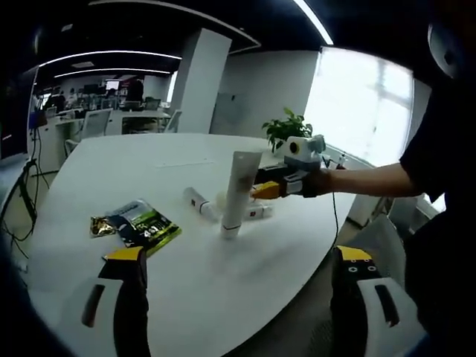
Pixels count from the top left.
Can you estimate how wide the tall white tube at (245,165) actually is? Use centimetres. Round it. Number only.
4
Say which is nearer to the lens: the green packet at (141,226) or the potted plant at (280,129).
green packet
